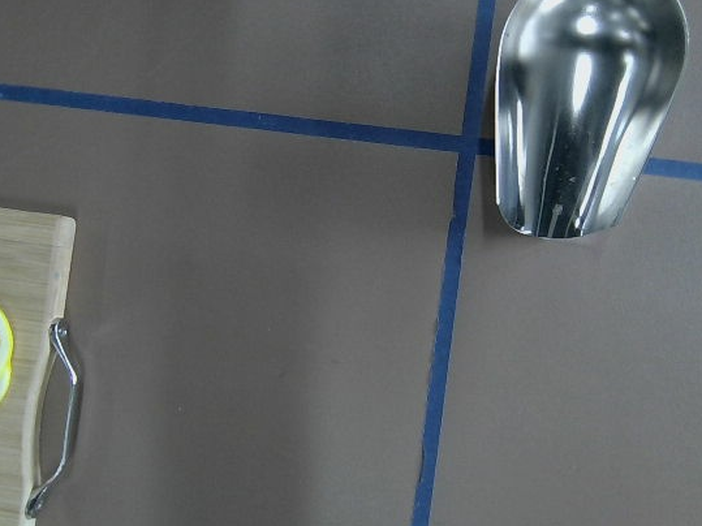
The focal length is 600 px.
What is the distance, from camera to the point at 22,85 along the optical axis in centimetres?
36.5

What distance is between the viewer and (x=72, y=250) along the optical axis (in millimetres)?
364

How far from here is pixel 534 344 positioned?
361mm

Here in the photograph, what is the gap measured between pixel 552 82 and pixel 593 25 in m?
0.04

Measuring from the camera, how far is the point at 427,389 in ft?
1.19

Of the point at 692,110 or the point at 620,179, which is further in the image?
the point at 692,110

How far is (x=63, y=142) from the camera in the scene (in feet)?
1.20

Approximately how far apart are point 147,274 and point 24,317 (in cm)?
7.4

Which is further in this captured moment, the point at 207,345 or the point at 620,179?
the point at 207,345

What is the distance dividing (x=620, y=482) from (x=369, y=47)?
0.30 m

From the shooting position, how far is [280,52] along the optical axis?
363 millimetres

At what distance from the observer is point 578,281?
0.36m

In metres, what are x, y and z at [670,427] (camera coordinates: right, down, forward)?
(0.187, 0.097, 0.360)

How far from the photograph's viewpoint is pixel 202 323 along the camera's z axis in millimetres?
364

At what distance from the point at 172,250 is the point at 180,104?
89 millimetres

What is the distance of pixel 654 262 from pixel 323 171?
0.20m

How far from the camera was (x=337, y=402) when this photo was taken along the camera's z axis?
0.36 metres

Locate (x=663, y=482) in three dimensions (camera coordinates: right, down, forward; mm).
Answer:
(183, 129, 360)

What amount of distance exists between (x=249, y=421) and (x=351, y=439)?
0.204ft

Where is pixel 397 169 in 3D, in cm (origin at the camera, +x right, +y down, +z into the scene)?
(2.8, -5.6, 36.2)

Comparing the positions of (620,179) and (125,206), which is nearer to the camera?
(620,179)
